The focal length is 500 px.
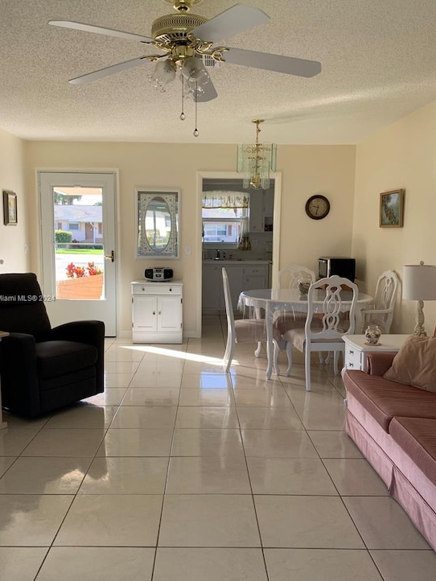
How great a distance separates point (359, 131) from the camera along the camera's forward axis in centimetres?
548

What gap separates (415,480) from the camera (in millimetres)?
2335

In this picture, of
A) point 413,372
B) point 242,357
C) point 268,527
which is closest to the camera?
point 268,527

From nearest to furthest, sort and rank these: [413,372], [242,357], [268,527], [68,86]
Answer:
1. [268,527]
2. [413,372]
3. [68,86]
4. [242,357]

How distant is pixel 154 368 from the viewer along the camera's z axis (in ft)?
16.8

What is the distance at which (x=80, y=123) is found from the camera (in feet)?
16.8

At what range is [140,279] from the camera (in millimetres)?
6417

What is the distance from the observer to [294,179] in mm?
6351

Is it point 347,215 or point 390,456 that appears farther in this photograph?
point 347,215

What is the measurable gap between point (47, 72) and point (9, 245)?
262 centimetres

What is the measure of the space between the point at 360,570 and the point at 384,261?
3.77 meters

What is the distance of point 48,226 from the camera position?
629cm

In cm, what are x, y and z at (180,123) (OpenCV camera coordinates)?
(-38, -170, 515)

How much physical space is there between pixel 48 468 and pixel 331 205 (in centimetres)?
475

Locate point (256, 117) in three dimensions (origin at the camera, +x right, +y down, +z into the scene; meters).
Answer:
(0.36, -1.65, 4.84)

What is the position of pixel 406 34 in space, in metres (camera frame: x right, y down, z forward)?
(1.05, -1.42, 2.84)

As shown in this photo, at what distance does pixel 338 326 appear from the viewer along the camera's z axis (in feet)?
15.6

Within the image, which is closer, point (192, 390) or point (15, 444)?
point (15, 444)

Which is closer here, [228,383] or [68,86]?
[68,86]

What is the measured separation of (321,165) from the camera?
635 centimetres

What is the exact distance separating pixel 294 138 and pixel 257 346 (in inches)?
98.9

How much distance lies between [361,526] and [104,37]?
2918 millimetres

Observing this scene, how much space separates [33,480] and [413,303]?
3.42 metres
